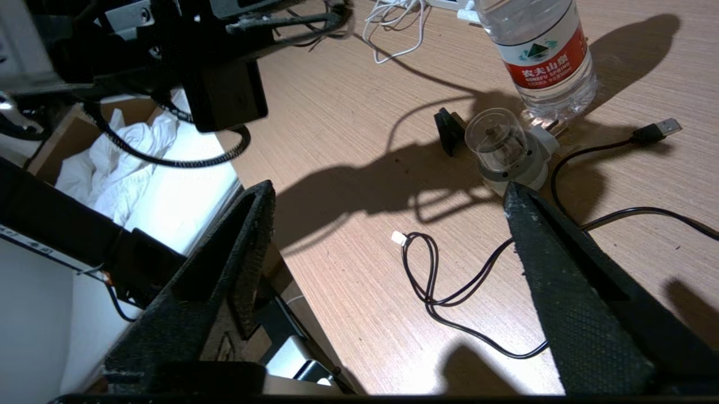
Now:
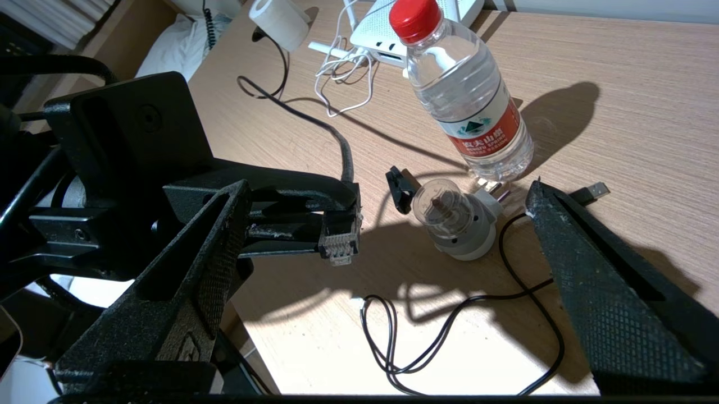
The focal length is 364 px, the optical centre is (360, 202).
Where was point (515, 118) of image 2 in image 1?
[582, 45]
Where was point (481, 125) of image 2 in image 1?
[546, 49]
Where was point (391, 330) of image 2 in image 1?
[432, 267]
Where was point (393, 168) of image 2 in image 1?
[442, 110]
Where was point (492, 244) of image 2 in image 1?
[544, 182]
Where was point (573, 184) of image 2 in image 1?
[639, 121]
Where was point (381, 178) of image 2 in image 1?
[430, 123]
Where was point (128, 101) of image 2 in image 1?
moved
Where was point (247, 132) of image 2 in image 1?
[292, 81]
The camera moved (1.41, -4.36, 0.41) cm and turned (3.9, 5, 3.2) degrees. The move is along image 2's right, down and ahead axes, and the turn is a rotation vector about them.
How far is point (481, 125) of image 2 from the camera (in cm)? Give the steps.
Match in image 1: (546, 49)
Lens distortion: small
With the camera's turn undone = (546, 49) rotated by (-3.9, -5, -3.2) degrees = (496, 74)
Shift in y = 74 - 125 = -51 px
Pixels from centre = 74 - 202 = -128 px
Depth = (focal length * move down - pixels from centre * move ahead) / shift = (364 * (-4.36) - (-128) * 0.41) / (-51) = (-1587.04 - (-52.48)) / (-51) = -1534.56 / (-51) = 30.1 cm
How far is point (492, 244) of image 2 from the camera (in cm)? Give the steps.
Match in image 1: (544, 182)
Lens distortion: small
With the camera's turn undone = (544, 182) rotated by (-3.9, -5, -3.2) degrees = (505, 198)
Shift in y = 198 - 244 = -46 px
Pixels from centre = 198 - 202 = -4 px
Depth = (focal length * move down - pixels from centre * move ahead) / shift = (364 * (-4.36) - (-4) * 0.41) / (-46) = (-1587.04 - (-1.64)) / (-46) = -1585.4 / (-46) = 34.5 cm
